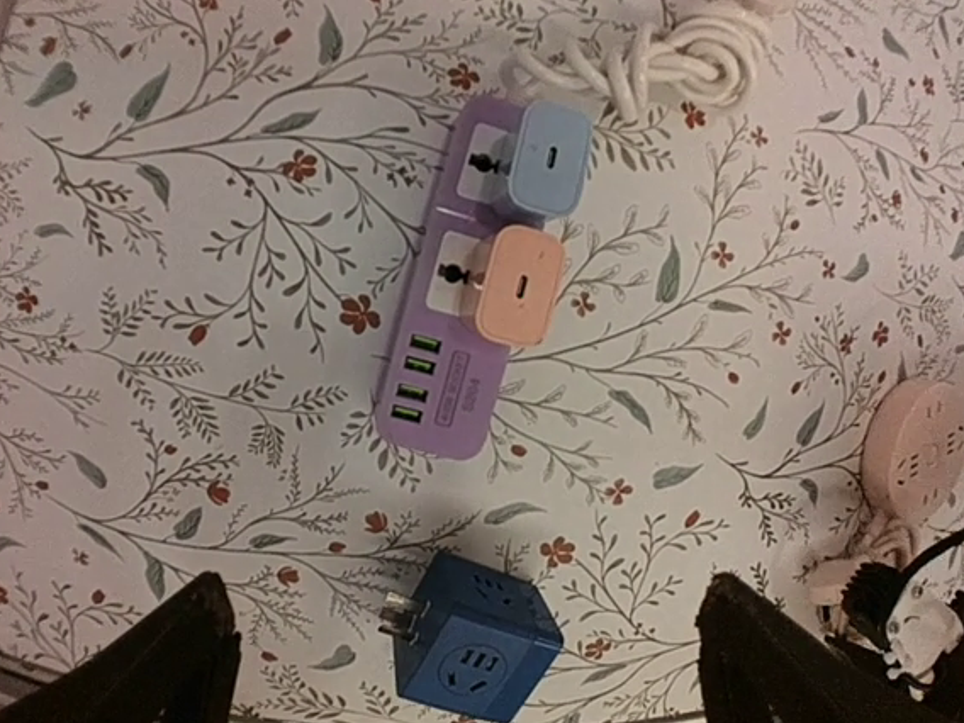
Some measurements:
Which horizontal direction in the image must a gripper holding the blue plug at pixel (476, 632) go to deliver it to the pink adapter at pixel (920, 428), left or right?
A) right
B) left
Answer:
A
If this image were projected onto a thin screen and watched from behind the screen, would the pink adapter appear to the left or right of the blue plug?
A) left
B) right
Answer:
A
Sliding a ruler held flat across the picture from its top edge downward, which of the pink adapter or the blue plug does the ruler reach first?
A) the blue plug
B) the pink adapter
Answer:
B
